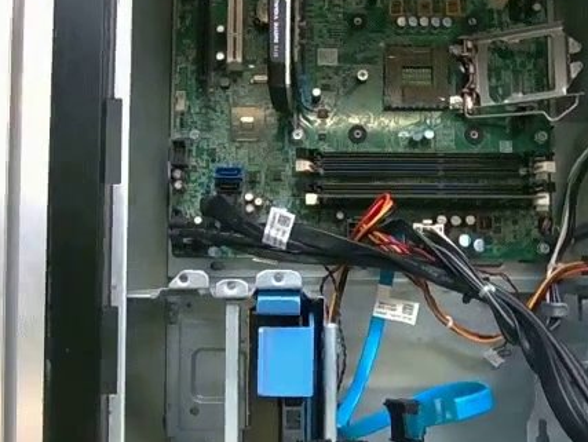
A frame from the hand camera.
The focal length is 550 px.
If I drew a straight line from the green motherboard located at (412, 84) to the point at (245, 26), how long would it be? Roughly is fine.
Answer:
11cm.
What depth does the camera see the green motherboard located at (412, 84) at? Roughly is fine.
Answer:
36cm.
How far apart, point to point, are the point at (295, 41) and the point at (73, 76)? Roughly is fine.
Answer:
13cm.
